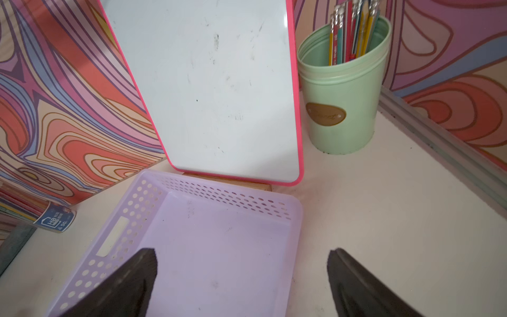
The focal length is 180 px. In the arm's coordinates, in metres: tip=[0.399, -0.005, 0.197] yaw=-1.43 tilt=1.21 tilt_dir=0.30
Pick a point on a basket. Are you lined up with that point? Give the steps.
Basket: pixel (222, 234)
Going straight down, the gripper lands at: (300, 296)
Error right in the picture ≈ -0.119 m
Error up in the picture ≈ 0.085 m
Picture right, in the arm's axes = (cos(yaw), sin(yaw)) = (cos(-1.43), sin(-1.43)) = (0.140, -0.990)
Picture up, in the arm's axes = (-sin(yaw), cos(yaw)) = (0.990, 0.140)
Move = error right · picture right + error up · picture up = -0.119 · (0.140, -0.990) + 0.085 · (0.990, 0.140) = (0.067, 0.130) m
Target = tip + move = (0.399, -0.005) + (0.067, 0.130) = (0.466, 0.125) m
Distance to move = √(0.067² + 0.130²) = 0.146 m
Lined up (within 0.02 m)? 0.146 ≥ 0.02, so no
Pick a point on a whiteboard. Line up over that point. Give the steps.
Whiteboard: pixel (208, 53)
Going straight down, the gripper lands at: (300, 296)
Error right in the picture ≈ -0.040 m
Error up in the picture ≈ 0.214 m
Picture right, in the arm's axes = (cos(yaw), sin(yaw)) = (cos(-1.43), sin(-1.43)) = (0.140, -0.990)
Picture up, in the arm's axes = (-sin(yaw), cos(yaw)) = (0.990, 0.140)
Move = error right · picture right + error up · picture up = -0.040 · (0.140, -0.990) + 0.214 · (0.990, 0.140) = (0.206, 0.070) m
Target = tip + move = (0.399, -0.005) + (0.206, 0.070) = (0.605, 0.065) m
Distance to move = √(0.206² + 0.070²) = 0.218 m
Lined up to begin with (within 0.02 m)? 0.218 ≥ 0.02, so no
